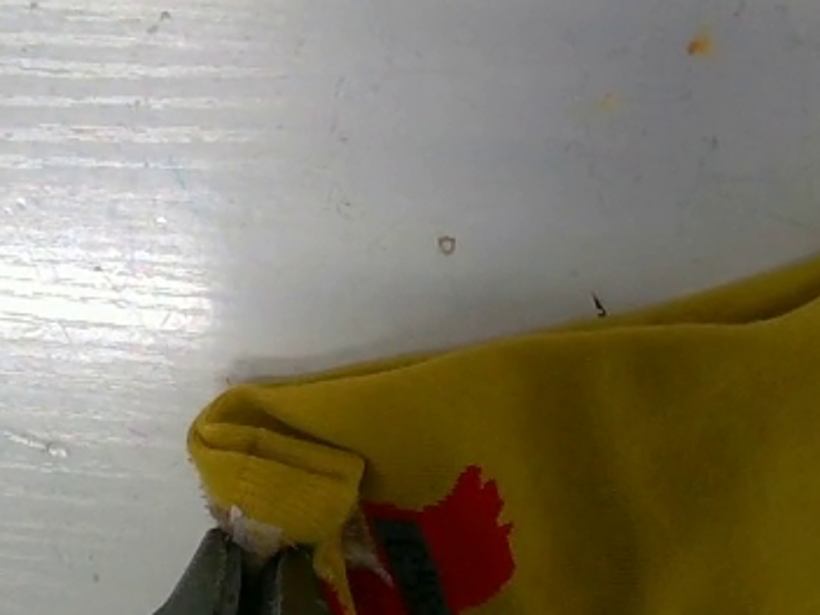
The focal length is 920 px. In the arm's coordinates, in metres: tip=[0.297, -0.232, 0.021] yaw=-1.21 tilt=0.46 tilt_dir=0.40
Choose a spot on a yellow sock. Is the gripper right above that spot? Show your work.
Yellow sock: at (767, 485)
Spot straight below the gripper: (269, 510)
Gap right in the image ≈ 0.080 m
Gap up in the image ≈ 0.014 m
Image right, in the arm's axes = (cos(yaw), sin(yaw)) = (cos(-1.21), sin(-1.21)) = (0.353, -0.936)
Image up, in the arm's axes = (-sin(yaw), cos(yaw)) = (0.936, 0.353)
Move = gap right · image right + gap up · image up = 0.080 · (0.353, -0.936) + 0.014 · (0.936, 0.353) = (0.041, -0.070) m
New position = tip + move = (0.297, -0.232) + (0.041, -0.070) = (0.338, -0.302) m
Length of the move = √(0.041² + (-0.070)²) = 0.081 m
Lined up (within 0.02 m)? 0.081 ≥ 0.02, so no
